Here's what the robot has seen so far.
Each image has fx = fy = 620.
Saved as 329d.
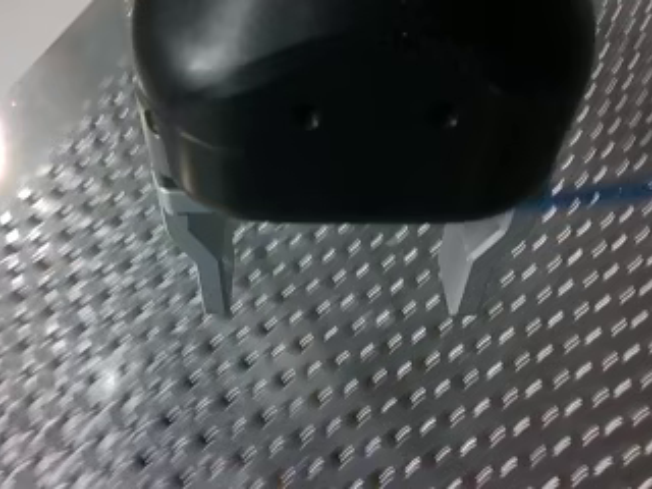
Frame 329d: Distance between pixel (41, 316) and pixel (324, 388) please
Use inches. Roughly 5.7 inches.
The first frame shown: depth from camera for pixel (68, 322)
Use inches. Roughly 11.9 inches.
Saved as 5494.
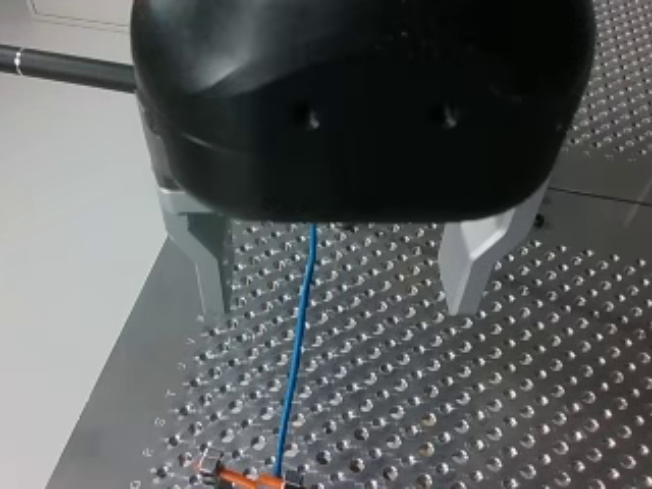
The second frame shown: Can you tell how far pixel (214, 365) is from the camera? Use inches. Roughly 15.9 inches.
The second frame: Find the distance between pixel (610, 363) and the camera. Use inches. Roughly 16.9 inches.
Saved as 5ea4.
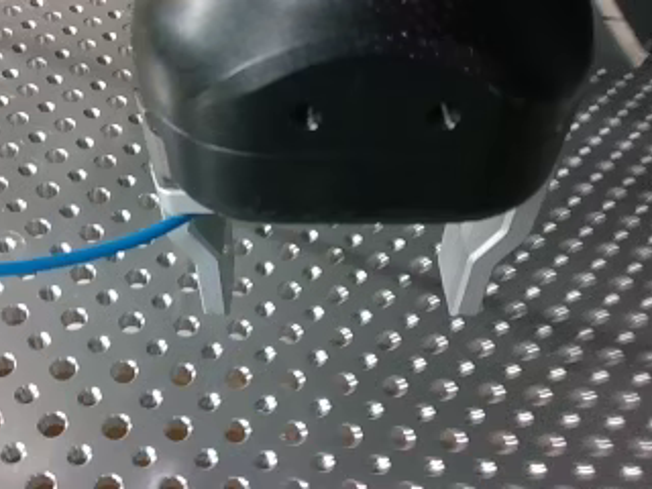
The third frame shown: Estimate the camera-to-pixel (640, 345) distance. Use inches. Roughly 11.0 inches.
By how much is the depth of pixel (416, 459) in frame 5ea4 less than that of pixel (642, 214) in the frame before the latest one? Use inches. 12.1 inches.
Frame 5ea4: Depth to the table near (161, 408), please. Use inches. Roughly 8.2 inches.
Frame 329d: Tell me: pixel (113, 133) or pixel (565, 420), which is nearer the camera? Pixel (565, 420).
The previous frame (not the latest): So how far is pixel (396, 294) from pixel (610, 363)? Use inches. Roughly 5.9 inches.
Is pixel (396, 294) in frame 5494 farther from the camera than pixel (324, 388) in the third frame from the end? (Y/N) Y.
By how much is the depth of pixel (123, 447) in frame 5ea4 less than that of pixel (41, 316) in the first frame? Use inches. 4.1 inches.
